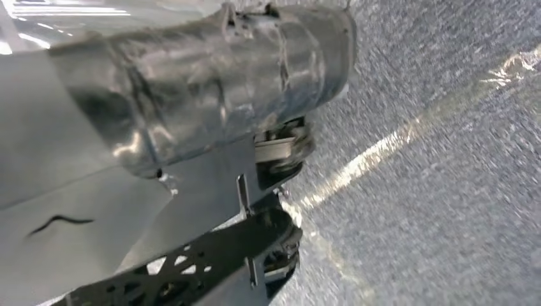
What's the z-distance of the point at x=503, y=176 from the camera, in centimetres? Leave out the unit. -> 28.3
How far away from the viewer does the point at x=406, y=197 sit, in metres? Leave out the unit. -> 0.316
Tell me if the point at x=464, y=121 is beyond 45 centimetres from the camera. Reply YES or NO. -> NO
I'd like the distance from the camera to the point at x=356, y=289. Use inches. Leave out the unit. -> 14.5
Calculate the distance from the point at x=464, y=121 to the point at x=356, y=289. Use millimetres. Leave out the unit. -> 246
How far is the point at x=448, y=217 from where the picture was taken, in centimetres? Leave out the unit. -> 31.0
